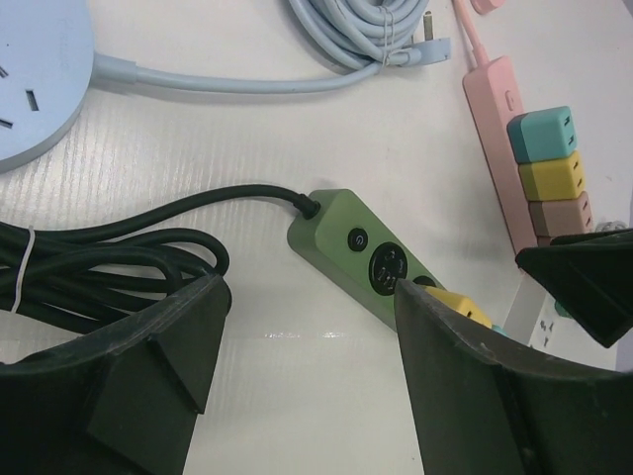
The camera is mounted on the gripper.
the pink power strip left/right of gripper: Right
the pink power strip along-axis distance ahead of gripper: 24 centimeters
